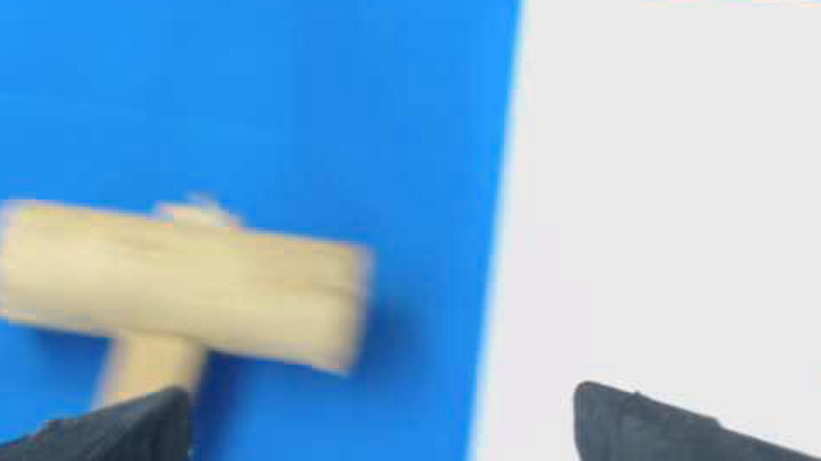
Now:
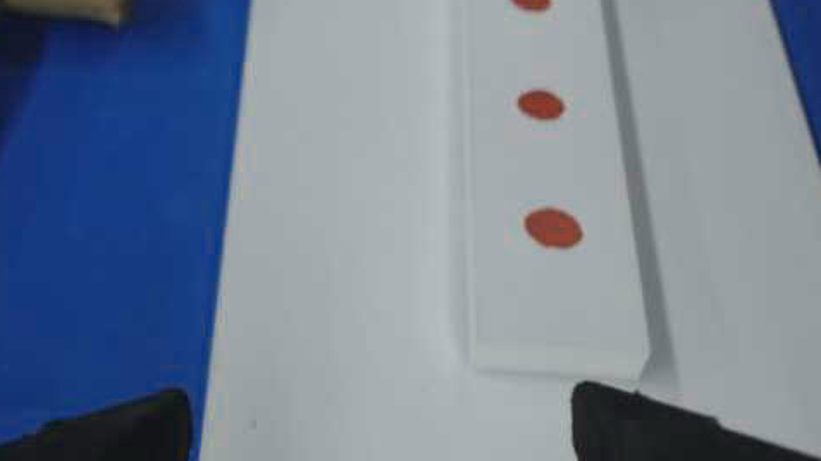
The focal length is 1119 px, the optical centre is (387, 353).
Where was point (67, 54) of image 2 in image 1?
[279, 386]
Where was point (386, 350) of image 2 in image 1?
out of view
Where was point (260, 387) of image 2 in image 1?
out of view
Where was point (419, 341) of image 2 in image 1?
out of view
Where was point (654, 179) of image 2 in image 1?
out of view
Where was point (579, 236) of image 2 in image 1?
out of view
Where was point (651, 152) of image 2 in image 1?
out of view
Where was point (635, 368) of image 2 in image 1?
out of view
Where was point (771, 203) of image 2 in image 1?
out of view
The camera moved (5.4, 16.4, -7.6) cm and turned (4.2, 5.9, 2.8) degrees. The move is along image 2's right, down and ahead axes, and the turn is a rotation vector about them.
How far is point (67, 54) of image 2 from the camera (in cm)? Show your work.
Same point in image 1: (279, 386)
Lens distortion: small
Corrected for the turn = (279, 386) rotated by (-4.2, -5.9, -2.8) degrees = (164, 478)
Disparity in y = 478 - 54 = 424 px
Pixels from centre = 478 - 353 = 125 px
Depth = (focal length * move down - pixels from centre * move ahead) / disparity = (1119 * 16.4 - 125 * (-7.6)) / 424 = (18351.6 - (-950)) / 424 = 19301.6 / 424 = 45.5 cm
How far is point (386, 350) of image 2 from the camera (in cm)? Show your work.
Same point in image 1: out of view, so can't triangulate
Depth by eye ≈ 37.3 cm
